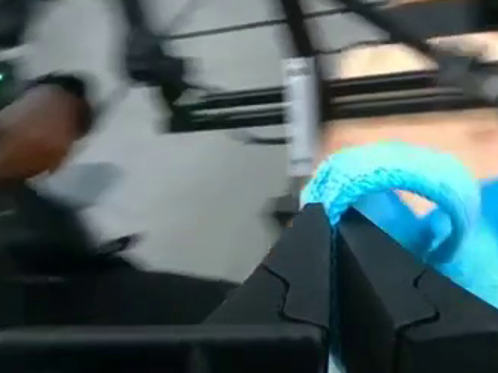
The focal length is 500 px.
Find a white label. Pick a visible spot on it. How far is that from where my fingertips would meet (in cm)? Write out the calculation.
Where the fingertips would meet: at (338, 222), depth ≈ 10.9 cm
White label: at (297, 66), depth ≈ 63.9 cm
Forward = object depth - fingertip depth = 63.9 - 10.9 = 53.0 cm
Right of the fingertips ≈ -0.1 cm
Down from the fingertips ≈ -11.1 cm
Total distance = √(forward² + right² + down²) = √(53.0² + (-0.1)² + (-11.1)²) = 54.1 cm
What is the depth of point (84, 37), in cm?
378.1
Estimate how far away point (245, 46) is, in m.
2.835
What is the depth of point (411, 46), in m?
0.598
